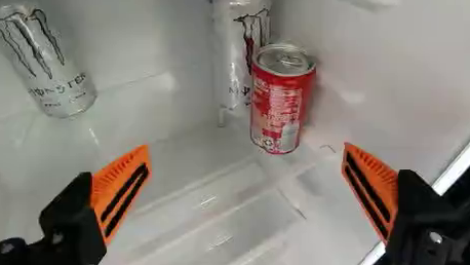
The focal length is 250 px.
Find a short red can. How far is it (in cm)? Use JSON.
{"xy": [280, 102], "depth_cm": 21.1}
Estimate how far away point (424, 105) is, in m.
0.17
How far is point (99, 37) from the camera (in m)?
0.33
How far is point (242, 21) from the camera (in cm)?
22.4
